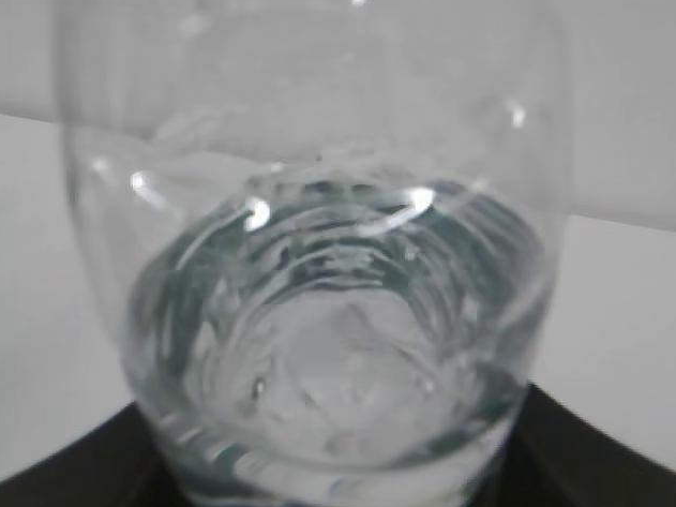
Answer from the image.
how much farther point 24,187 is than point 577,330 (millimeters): 191
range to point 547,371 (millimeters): 313
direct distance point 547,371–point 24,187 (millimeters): 508
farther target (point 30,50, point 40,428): point 30,50
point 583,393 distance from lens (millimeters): 299
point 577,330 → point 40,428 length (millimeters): 322
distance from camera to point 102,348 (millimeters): 341
